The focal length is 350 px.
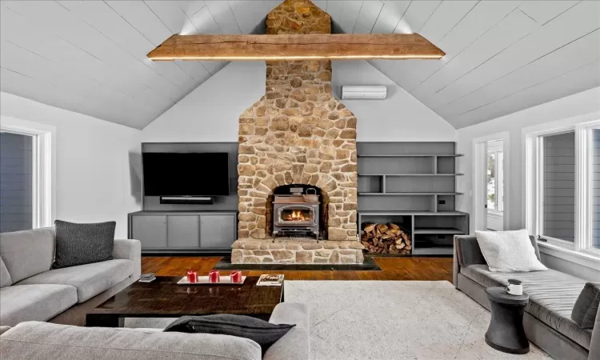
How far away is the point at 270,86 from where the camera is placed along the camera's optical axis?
559 centimetres

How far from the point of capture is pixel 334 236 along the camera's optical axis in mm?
5492

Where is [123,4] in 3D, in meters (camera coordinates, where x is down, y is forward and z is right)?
(-1.57, 3.15, -1.58)

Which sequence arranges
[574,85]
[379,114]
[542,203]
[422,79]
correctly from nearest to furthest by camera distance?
[574,85] < [542,203] < [422,79] < [379,114]

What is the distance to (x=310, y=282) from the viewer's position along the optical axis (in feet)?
14.3

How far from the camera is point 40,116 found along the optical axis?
392cm

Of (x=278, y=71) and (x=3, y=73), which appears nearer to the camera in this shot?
(x=3, y=73)

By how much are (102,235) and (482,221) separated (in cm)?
552

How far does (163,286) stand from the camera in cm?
296

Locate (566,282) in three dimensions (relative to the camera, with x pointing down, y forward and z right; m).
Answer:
(0.90, 3.08, 2.33)

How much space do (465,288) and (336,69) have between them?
4.06 meters

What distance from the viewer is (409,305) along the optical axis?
3611 millimetres

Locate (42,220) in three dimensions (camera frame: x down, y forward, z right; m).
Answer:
(0.47, 4.09, -3.00)

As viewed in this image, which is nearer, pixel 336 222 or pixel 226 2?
pixel 226 2

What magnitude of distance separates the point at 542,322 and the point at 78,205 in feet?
16.9

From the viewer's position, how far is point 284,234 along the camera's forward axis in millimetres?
5742

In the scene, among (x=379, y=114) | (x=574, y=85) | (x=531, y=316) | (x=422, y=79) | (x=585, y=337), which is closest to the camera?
(x=585, y=337)

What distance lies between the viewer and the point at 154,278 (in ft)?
10.3

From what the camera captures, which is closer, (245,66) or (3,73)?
(3,73)

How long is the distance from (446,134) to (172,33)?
470cm

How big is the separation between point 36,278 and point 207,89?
13.3 feet

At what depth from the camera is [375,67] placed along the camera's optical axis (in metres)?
6.16

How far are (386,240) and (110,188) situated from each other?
4.51 metres
